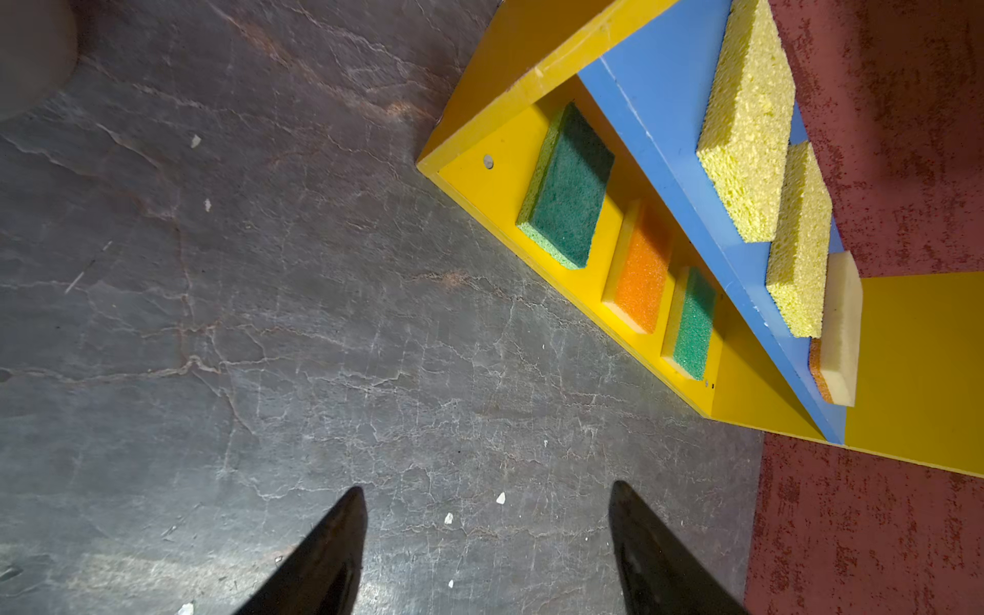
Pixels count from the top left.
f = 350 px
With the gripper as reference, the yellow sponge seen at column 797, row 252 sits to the right.
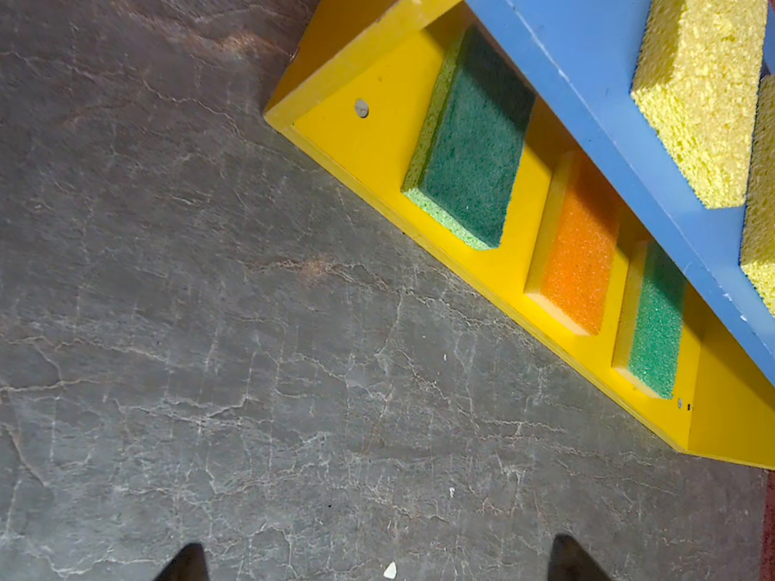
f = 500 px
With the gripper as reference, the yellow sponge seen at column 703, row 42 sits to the right.
